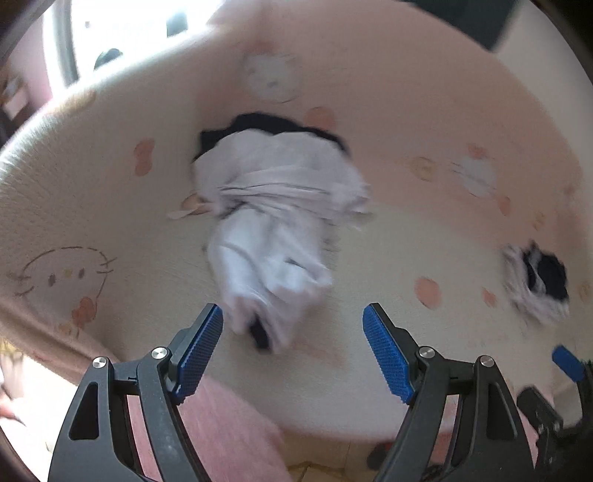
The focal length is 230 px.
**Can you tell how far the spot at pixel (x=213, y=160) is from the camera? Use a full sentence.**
The spot at pixel (x=213, y=160) sits 38.9 cm from the camera.

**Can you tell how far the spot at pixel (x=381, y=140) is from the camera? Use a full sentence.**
The spot at pixel (x=381, y=140) sits 49.1 cm from the camera.

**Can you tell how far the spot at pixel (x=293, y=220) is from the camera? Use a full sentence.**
The spot at pixel (x=293, y=220) sits 32.7 cm from the camera.

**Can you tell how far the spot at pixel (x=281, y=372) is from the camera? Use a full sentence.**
The spot at pixel (x=281, y=372) sits 26.0 cm from the camera.

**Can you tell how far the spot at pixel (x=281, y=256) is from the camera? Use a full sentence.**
The spot at pixel (x=281, y=256) sits 27.4 cm from the camera.

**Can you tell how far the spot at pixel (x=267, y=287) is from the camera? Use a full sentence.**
The spot at pixel (x=267, y=287) sits 23.5 cm from the camera.

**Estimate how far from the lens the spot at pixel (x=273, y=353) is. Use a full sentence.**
The camera's distance to the spot at pixel (x=273, y=353) comes out to 27.3 cm.

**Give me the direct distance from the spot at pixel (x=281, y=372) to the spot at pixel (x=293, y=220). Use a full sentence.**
The vector from the spot at pixel (x=281, y=372) to the spot at pixel (x=293, y=220) has a length of 21.0 cm.

